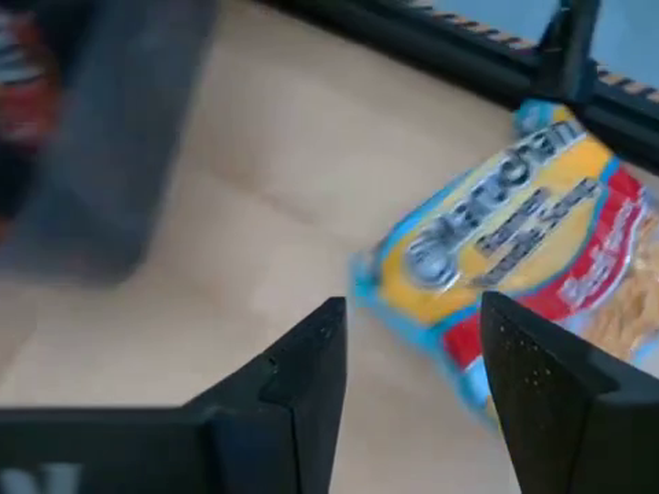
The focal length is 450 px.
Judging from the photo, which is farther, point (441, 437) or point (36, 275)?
point (36, 275)

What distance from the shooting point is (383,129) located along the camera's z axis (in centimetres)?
22.5

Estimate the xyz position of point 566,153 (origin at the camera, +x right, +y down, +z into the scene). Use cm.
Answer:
(9.8, -3.9, 17.7)

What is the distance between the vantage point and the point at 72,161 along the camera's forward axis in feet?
0.748

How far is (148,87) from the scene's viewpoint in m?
0.236

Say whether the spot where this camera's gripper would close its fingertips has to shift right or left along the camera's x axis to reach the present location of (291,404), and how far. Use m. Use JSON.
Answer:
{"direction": "left", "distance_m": 0.024}

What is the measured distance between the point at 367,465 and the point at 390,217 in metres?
0.109

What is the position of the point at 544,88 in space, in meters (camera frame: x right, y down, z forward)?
(0.100, -0.074, 0.199)

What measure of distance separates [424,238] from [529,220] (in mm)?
42

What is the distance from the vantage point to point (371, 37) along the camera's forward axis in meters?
0.231

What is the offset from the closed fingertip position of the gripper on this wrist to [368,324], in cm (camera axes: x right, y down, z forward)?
(-0.2, 1.6, 9.2)

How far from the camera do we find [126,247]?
0.219 metres

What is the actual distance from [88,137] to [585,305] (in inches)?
9.29

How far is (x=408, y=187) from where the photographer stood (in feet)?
0.707

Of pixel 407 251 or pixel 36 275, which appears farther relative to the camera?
pixel 36 275

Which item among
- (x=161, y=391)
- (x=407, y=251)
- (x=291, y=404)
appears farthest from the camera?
(x=161, y=391)

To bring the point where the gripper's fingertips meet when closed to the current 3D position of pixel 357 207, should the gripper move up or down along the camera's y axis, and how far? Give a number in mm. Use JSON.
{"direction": "up", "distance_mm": 37}

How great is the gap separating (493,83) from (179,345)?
192 mm

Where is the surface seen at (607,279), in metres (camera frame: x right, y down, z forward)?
(0.104, 0.012, 0.160)

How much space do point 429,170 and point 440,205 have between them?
0.043 metres

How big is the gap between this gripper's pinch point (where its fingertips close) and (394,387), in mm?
95

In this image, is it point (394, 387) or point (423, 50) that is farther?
point (423, 50)

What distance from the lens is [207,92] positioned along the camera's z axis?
23.9cm

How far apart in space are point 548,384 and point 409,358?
0.128 meters

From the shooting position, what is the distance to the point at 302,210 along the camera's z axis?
0.217 metres

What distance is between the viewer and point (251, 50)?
0.244 metres

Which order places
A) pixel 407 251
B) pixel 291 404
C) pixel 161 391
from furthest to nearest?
pixel 161 391 > pixel 407 251 > pixel 291 404
